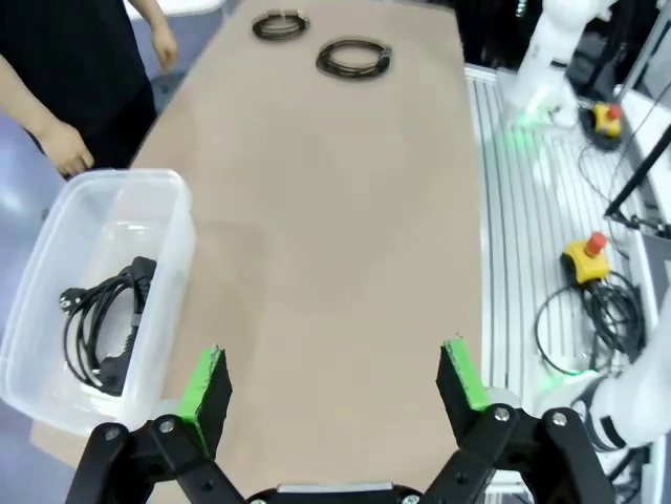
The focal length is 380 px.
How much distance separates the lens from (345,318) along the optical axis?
0.479 m

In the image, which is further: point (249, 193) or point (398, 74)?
point (398, 74)

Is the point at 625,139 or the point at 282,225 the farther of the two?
the point at 625,139

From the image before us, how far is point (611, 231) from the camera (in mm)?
727

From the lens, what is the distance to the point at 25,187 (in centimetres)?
169.8

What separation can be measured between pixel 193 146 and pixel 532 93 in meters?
0.816

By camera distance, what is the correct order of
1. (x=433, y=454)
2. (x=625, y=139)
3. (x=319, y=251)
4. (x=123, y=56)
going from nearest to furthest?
(x=433, y=454) < (x=319, y=251) < (x=123, y=56) < (x=625, y=139)

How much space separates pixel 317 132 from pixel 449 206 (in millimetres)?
256

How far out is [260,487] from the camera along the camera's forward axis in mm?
376

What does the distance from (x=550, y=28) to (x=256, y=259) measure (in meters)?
0.836

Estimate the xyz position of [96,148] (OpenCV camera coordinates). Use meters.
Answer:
(-0.526, -0.242, 0.705)

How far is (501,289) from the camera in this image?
661 mm

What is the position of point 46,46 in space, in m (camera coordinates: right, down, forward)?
(-0.515, -0.377, 0.460)

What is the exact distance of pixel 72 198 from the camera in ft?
1.457

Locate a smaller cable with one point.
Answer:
(281, 23)

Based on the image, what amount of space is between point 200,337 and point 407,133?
47.0 cm

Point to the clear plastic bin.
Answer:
[175, 257]

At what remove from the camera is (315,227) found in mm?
542

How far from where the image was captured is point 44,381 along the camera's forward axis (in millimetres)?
386
